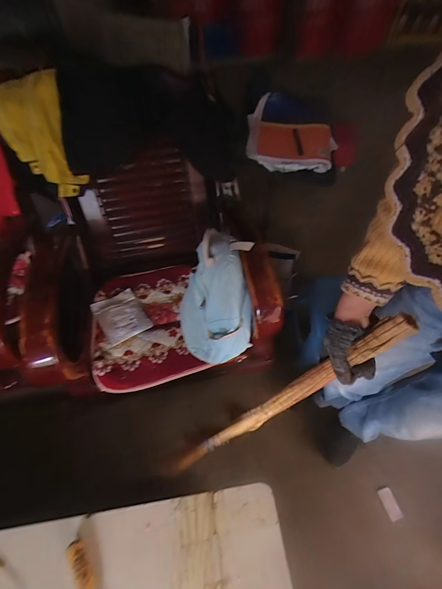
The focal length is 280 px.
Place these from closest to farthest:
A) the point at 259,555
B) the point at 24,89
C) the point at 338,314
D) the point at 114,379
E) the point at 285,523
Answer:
the point at 338,314, the point at 259,555, the point at 24,89, the point at 114,379, the point at 285,523

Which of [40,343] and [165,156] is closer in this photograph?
[40,343]

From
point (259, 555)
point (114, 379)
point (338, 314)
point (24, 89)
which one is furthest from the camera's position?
point (114, 379)

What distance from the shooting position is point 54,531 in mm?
587

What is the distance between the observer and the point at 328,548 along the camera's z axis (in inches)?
36.34

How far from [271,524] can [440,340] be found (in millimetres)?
511

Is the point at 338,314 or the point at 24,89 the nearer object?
the point at 338,314

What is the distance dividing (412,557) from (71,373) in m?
1.197

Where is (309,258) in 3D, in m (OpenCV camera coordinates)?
(0.509, -0.204, 1.617)

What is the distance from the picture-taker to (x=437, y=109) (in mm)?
180

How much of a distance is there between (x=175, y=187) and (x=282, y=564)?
107.0cm

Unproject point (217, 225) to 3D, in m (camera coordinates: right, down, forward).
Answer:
(-0.014, -0.290, 1.178)

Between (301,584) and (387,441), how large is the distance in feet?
1.720

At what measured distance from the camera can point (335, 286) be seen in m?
1.035

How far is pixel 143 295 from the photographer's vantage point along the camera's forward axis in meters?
1.049

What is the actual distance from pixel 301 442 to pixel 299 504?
197mm

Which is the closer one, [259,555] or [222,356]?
[259,555]

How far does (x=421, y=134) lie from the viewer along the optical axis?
191 mm

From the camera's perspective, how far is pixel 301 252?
5.183 feet

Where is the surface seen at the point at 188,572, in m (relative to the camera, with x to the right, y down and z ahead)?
(-0.064, 0.551, 0.558)

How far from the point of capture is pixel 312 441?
1009 mm

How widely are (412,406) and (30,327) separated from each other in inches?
35.78

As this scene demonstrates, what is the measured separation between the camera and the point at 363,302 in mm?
494
